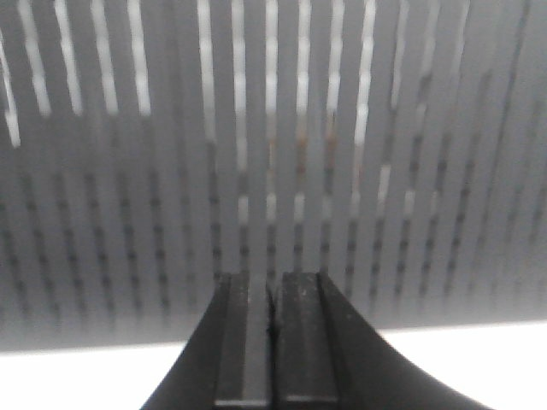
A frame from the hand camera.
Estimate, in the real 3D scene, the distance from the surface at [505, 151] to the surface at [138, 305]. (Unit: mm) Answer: Approx. 224mm
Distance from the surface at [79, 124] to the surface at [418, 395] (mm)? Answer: Approx. 203mm
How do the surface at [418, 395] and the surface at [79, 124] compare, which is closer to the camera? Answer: The surface at [418, 395]
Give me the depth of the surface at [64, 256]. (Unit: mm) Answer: Approx. 236mm
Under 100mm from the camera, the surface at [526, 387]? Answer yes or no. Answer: No
